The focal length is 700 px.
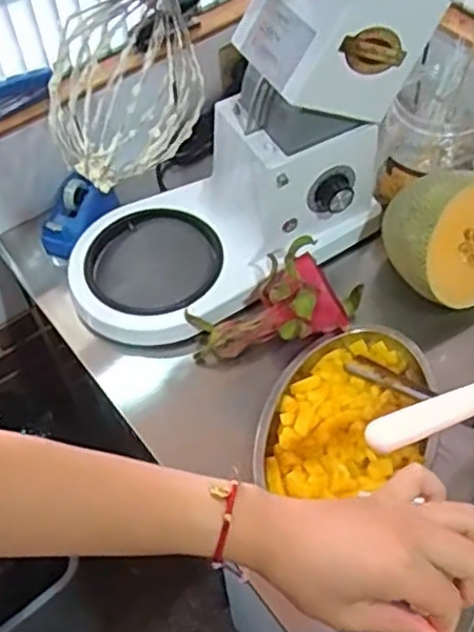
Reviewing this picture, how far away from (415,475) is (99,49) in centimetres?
44.2

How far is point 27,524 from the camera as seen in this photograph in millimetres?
398

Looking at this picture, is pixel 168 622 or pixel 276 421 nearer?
pixel 276 421

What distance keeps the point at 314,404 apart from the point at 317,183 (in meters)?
0.255

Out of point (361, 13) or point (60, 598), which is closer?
point (361, 13)

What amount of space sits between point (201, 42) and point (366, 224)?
331 mm

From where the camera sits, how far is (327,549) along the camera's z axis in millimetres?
390

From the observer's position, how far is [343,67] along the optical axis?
2.321ft

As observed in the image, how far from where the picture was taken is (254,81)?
79.4cm

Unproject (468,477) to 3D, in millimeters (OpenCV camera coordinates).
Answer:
(255, 180, 772)

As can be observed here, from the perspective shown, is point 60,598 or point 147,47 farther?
point 60,598

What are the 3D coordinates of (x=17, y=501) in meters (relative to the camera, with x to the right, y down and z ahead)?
(-0.125, 0.106, 0.394)

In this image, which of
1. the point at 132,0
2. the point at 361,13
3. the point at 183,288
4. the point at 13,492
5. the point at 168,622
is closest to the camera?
the point at 13,492

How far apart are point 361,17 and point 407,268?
26.2cm

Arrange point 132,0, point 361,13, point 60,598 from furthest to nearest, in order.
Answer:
point 60,598, point 361,13, point 132,0

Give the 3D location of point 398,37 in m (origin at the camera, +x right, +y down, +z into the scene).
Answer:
(0.159, -0.273, 0.707)

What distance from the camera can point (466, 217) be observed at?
2.473 feet

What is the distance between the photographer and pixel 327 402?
72.4cm

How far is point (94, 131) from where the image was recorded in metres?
0.697

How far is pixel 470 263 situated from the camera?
78.1 cm

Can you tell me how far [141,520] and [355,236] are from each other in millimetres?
567

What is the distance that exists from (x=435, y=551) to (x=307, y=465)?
304 millimetres

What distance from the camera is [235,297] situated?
2.727 ft
